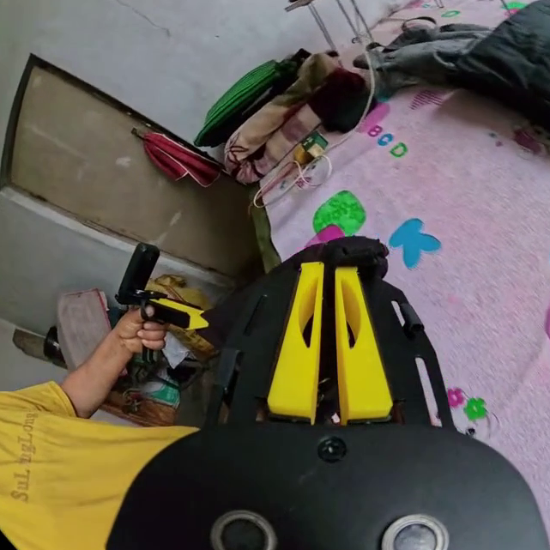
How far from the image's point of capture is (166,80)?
115.5 cm

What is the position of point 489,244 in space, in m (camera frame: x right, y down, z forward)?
(0.391, -0.052, 0.324)

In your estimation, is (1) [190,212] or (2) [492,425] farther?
(1) [190,212]

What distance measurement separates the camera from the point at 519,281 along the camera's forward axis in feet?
0.877

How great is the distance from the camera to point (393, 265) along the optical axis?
43.5 centimetres

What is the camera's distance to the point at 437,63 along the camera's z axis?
42.3cm

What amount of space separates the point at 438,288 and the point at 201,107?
1.693 m

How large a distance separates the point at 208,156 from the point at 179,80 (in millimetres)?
566

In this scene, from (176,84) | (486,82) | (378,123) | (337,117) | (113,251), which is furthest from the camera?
(113,251)

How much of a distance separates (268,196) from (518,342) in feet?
2.955

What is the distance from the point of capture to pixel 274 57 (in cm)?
112.9

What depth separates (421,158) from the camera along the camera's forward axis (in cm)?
49.0

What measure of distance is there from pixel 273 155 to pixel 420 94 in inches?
25.17

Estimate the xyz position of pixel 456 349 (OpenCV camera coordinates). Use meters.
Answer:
(0.302, 0.134, 0.323)

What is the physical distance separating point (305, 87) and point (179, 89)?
972mm

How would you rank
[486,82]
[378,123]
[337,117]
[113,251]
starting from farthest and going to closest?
[113,251], [337,117], [378,123], [486,82]

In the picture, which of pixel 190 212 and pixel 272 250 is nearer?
pixel 272 250

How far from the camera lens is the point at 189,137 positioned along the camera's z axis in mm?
1498

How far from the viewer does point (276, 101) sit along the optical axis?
2.717 feet

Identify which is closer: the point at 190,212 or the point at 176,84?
the point at 176,84

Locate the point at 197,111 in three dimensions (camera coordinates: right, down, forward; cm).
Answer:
(-56.3, -105.9, 136.6)

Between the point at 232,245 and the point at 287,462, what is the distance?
243.9cm

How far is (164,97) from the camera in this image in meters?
1.241
